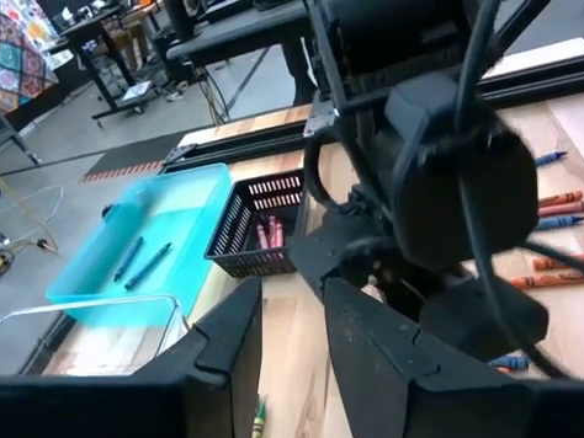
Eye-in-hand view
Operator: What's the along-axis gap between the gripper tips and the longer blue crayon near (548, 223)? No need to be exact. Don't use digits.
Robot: Eleven inches.
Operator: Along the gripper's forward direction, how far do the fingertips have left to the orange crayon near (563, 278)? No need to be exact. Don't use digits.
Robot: Eight inches.
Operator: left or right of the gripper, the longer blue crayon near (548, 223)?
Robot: Right.
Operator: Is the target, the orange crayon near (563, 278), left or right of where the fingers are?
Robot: Right.
